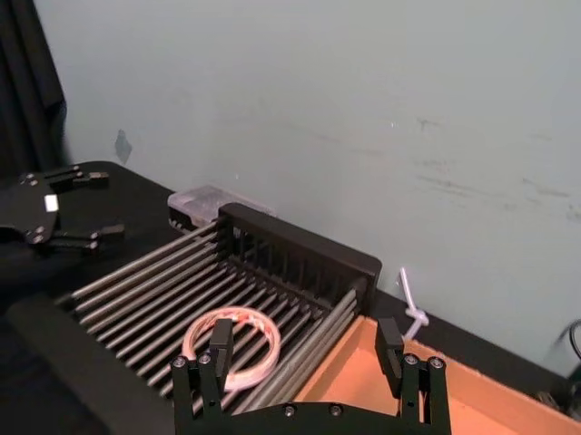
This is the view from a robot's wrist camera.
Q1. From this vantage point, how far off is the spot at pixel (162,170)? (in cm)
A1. 70

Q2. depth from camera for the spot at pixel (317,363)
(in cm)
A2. 30

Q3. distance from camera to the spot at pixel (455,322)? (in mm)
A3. 426

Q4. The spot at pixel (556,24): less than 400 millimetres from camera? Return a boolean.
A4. true

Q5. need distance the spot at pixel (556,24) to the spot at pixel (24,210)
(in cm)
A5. 48

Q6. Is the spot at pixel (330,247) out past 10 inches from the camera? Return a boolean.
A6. true

